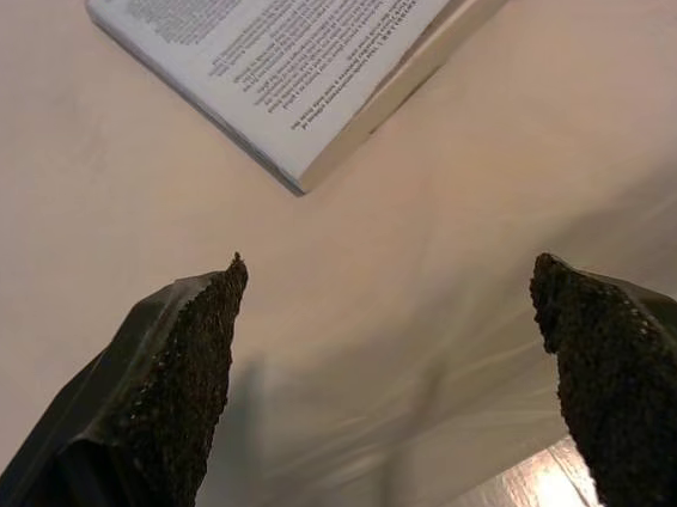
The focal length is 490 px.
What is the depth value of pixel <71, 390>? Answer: About 6.4 cm.
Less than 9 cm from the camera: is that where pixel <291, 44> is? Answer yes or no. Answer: no
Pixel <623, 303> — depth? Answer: Close to 7.6 cm.
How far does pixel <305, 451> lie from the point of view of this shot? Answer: Somewhere near 17.0 cm.
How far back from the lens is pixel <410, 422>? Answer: Approximately 16.6 cm.
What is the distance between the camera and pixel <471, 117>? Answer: The depth is 18.6 cm.
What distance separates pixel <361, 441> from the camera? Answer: I'd estimate 16.8 cm.
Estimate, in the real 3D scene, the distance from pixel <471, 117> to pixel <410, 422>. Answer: Best guess: 11.7 cm.
